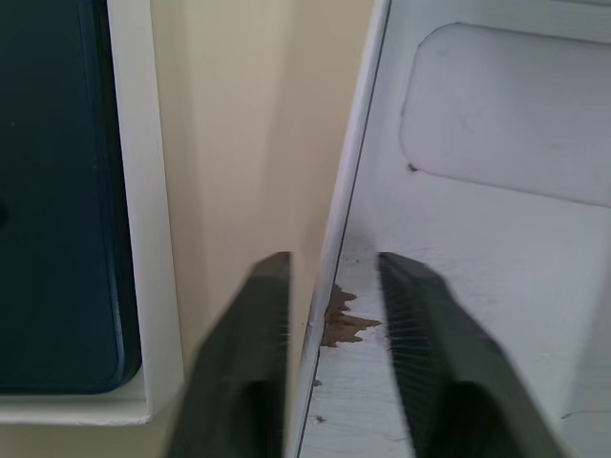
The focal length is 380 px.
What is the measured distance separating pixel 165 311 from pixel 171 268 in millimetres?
14

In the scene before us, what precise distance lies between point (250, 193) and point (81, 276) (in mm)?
54

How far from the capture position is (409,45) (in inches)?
4.22

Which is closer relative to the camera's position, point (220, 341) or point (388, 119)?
point (220, 341)

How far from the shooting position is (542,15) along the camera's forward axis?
0.103m

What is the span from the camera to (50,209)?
0.343ft

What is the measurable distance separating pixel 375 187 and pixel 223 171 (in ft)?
0.157

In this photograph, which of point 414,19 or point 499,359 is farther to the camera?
point 414,19

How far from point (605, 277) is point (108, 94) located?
0.151m

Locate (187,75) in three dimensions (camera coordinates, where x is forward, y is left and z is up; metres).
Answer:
(0.119, 0.036, 0.049)

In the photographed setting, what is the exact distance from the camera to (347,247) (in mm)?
112

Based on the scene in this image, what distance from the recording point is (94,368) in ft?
0.354

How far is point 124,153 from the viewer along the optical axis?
10.6 centimetres

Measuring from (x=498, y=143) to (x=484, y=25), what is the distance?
0.109 feet

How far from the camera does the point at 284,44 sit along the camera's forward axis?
0.115 m

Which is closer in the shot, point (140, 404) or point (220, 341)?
point (220, 341)

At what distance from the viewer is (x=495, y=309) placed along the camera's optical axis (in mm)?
107

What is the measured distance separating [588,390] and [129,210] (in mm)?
147

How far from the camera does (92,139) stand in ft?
0.338

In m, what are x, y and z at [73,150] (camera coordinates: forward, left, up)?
(0.103, 0.063, 0.022)

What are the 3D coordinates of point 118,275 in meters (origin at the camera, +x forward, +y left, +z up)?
(0.107, 0.052, -0.013)
